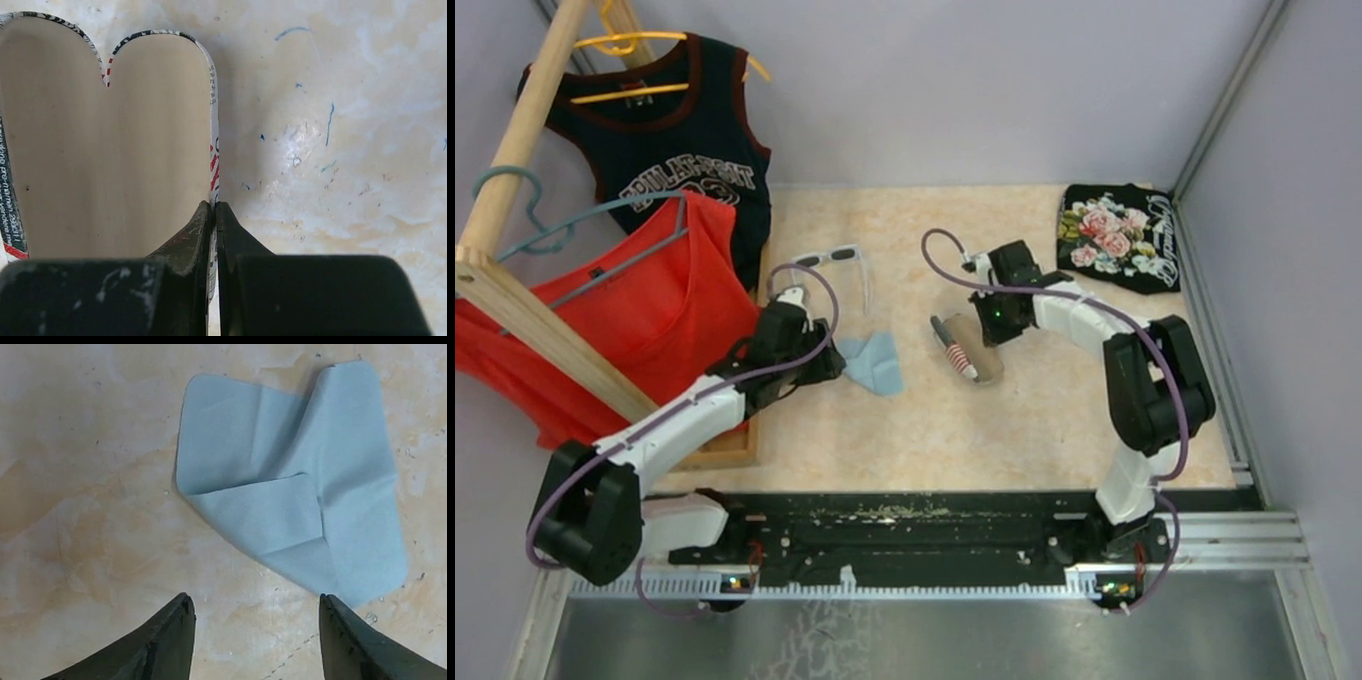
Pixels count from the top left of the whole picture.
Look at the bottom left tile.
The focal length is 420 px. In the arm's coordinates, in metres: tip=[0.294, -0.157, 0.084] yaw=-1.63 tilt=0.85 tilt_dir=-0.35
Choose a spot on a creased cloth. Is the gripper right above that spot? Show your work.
Creased cloth: pixel (291, 477)
Where the gripper would land: (215, 580)
Gap right in the image ≈ 0.040 m
Gap up in the image ≈ 0.054 m
Image right, in the arm's axes = (cos(yaw), sin(yaw)) = (cos(-1.63), sin(-1.63)) = (-0.059, -0.998)
Image up, in the arm's axes = (-sin(yaw), cos(yaw)) = (0.998, -0.059)
Move = gap right × image right + gap up × image up = 0.040 × (-0.059, -0.998) + 0.054 × (0.998, -0.059) = (0.052, -0.043) m
New position = tip + move = (0.294, -0.157) + (0.052, -0.043) = (0.346, -0.200) m
Length of the move = √(0.052² + (-0.043)²) = 0.067 m
Lined up (within 0.02 m)? 0.067 ≥ 0.02, so no
